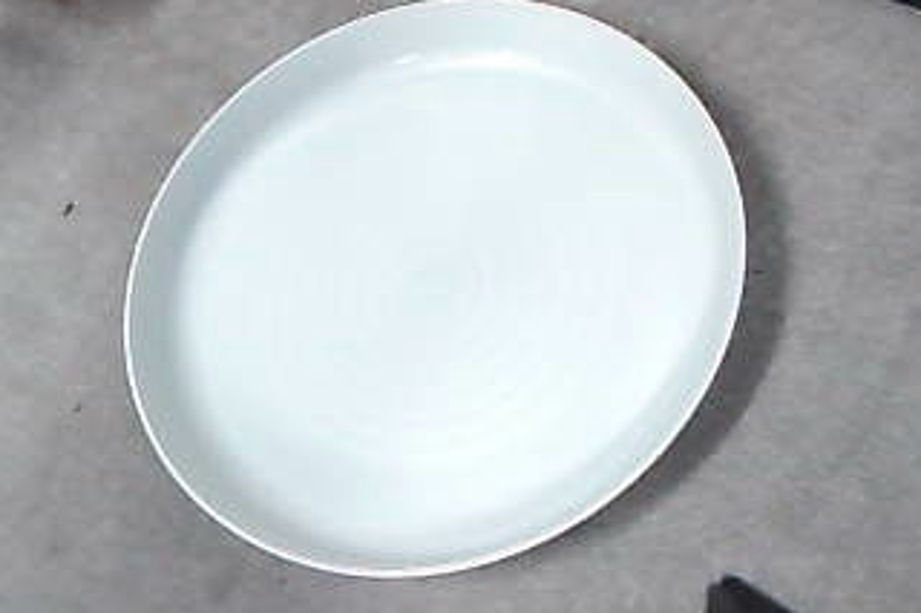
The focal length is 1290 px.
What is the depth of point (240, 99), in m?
0.426
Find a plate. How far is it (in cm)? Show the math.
Location: (436, 280)
Edge pixels: (208, 513), (660, 61)
Apparent span = √((660 − 208)² + (513 − 61)²) = 639 px
Physical span ≈ 18.5 cm
Distance = focal length × physical span / apparent span = 1290 × 18.5 / 639 = 37.3 cm
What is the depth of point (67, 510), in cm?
40.4
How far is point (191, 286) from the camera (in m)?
0.415
